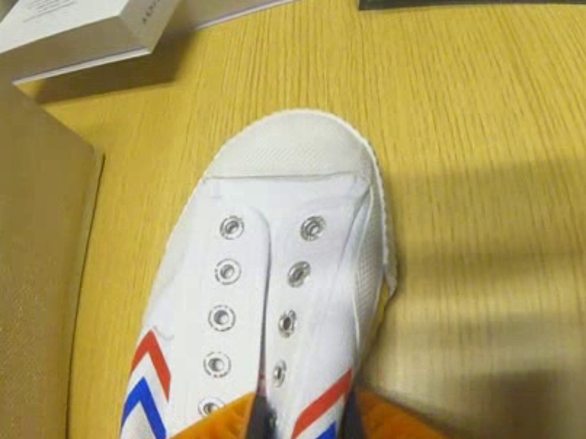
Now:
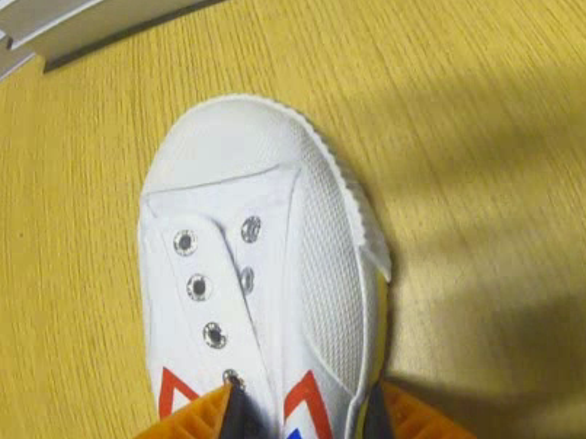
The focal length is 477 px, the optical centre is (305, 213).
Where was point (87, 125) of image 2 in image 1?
[449, 76]
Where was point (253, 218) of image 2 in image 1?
out of view
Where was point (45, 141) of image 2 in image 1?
[376, 79]
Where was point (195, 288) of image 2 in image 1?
out of view
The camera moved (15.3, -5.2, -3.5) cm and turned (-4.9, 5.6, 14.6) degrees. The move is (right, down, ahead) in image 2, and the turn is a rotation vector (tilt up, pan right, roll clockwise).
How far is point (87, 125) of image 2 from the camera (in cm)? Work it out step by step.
Same point in image 1: (449, 76)
Lens distortion: too large to triangulate
Estimated depth: about 25.4 cm
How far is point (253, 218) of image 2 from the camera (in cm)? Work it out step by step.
Same point in image 1: out of view, so can't triangulate
Estimated depth: about 14.8 cm
